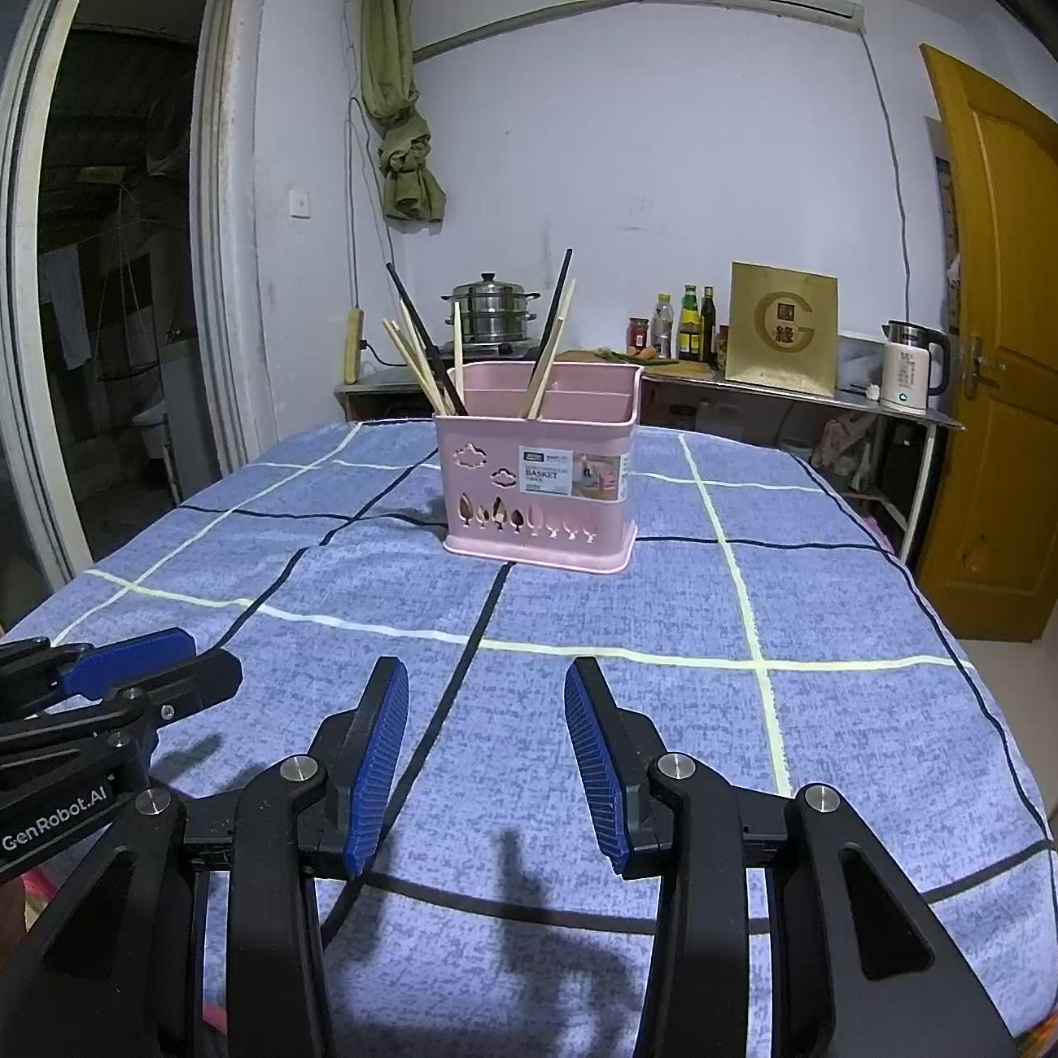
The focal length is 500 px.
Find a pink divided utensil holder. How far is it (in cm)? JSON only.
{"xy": [533, 490], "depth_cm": 35.3}
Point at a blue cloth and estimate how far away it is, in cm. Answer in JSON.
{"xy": [832, 662], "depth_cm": 23.8}
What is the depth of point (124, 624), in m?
0.316
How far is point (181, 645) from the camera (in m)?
0.174
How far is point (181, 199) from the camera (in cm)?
193.0
